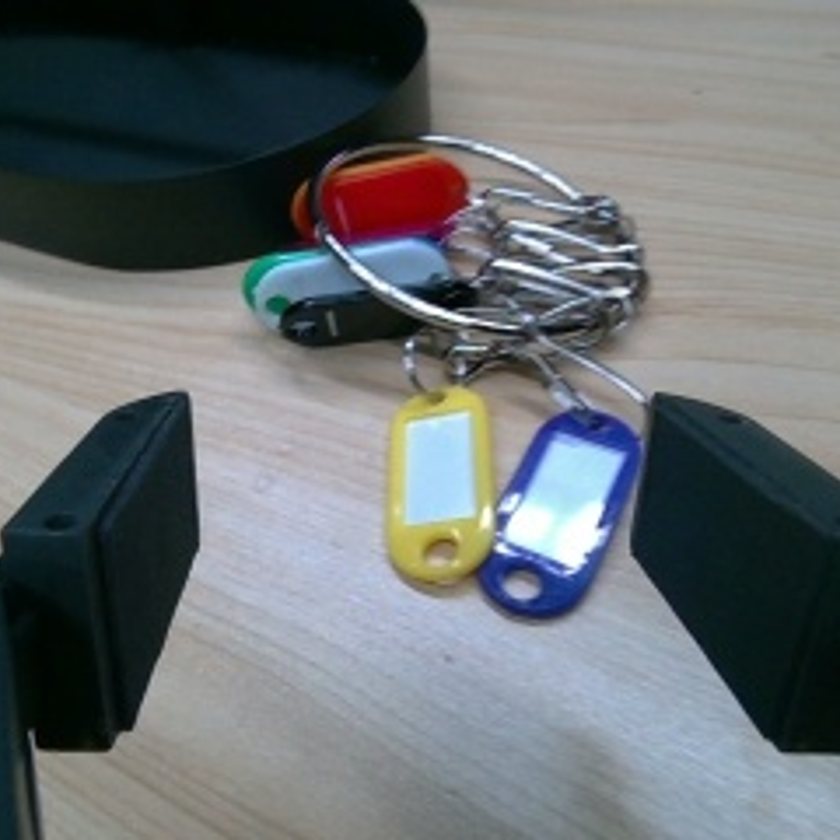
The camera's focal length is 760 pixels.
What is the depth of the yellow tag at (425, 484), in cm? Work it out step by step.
True size ≈ 2.0 cm
Edge pixels: (390, 484), (491, 484)
Size in pixels = 491 − 390 = 101 px
Depth = focal length × true size ÷ size in pixels = 760 × 2.0 ÷ 101 = 15.0 cm
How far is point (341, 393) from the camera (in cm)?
18.0
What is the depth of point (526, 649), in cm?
13.2
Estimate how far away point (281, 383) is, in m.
0.185
